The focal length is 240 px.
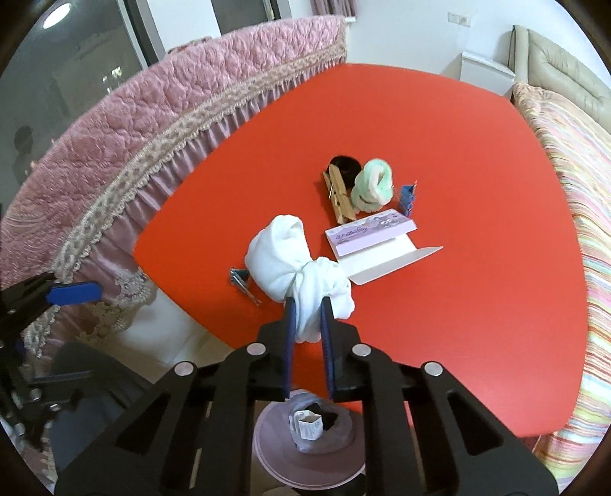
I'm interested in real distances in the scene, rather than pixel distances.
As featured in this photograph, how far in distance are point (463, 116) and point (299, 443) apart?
76.1 centimetres

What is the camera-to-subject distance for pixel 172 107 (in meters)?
0.265

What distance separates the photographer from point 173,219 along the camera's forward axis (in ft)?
0.815

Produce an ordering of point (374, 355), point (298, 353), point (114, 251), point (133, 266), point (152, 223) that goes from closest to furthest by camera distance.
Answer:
point (374, 355)
point (298, 353)
point (152, 223)
point (114, 251)
point (133, 266)

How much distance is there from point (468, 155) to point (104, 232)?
0.520m

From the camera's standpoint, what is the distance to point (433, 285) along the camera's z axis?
15.8 cm

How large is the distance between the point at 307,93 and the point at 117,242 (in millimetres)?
441

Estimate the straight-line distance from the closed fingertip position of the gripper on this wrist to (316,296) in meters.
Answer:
0.017

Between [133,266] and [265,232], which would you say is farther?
[133,266]

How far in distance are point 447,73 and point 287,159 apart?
180.0 cm

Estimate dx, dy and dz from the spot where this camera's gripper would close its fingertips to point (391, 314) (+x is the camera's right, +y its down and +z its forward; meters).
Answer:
(0.059, 0.010, 0.024)

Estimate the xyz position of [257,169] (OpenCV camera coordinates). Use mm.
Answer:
(-59, -95, 270)

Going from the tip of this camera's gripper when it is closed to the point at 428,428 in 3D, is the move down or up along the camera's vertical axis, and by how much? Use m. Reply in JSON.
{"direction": "down", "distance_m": 0.017}

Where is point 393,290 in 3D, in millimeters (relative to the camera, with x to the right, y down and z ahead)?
(65, 31, 162)

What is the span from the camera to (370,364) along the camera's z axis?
2.81 inches

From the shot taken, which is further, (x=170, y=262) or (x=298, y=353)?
(x=170, y=262)

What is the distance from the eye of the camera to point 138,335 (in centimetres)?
39.2

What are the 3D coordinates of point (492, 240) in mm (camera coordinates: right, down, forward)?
(172, -8, 166)

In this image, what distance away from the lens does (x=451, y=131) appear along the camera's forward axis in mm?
267

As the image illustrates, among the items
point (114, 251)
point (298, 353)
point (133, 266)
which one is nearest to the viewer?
point (298, 353)

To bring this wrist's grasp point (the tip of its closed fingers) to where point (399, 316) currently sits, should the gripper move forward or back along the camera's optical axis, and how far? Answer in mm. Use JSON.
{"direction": "forward", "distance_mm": 22}

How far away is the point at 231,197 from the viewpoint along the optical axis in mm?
248

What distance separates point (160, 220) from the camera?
0.253 meters

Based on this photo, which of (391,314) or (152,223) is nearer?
(391,314)

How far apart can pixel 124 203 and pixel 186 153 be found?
131 mm

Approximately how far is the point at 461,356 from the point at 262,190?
0.788 ft

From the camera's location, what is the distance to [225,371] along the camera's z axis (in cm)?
6.7
